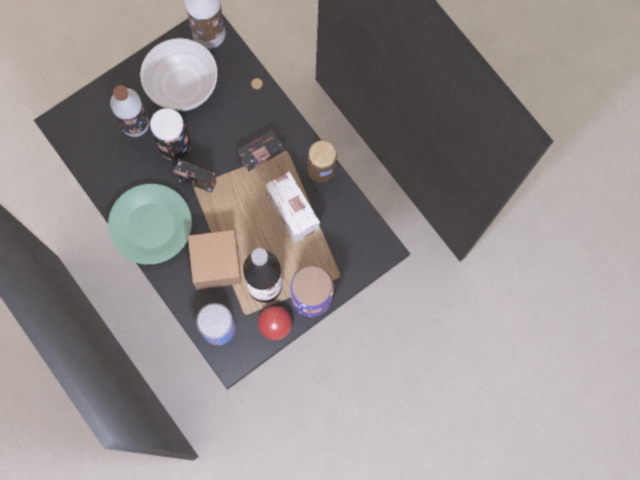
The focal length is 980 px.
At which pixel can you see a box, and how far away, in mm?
(292, 207), 2105 mm

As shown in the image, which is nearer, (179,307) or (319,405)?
(179,307)

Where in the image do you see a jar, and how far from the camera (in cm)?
(170, 134), 206.5 cm

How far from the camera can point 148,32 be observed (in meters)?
3.296

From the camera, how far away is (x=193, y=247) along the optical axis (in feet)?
6.799

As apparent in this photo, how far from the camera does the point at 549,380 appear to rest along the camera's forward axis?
3.048 metres

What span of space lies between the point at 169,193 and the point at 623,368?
1.648 meters

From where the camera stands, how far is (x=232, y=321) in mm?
2020

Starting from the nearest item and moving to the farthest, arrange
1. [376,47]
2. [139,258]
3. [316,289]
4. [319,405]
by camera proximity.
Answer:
[316,289]
[139,258]
[376,47]
[319,405]

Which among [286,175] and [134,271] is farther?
[134,271]

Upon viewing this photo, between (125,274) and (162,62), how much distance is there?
3.414 feet

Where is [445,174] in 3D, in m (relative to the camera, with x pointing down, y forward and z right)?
(-0.182, 2.709, 0.349)

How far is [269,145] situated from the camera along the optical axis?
86.08 inches

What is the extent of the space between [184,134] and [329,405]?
121.9 cm

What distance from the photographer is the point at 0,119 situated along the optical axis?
10.541 feet

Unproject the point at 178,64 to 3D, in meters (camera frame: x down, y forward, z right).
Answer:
(-0.404, 2.248, -0.326)

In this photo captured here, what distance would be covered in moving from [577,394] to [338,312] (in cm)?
78.7

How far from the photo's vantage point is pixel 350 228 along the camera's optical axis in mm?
2173

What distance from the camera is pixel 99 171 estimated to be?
7.193 ft
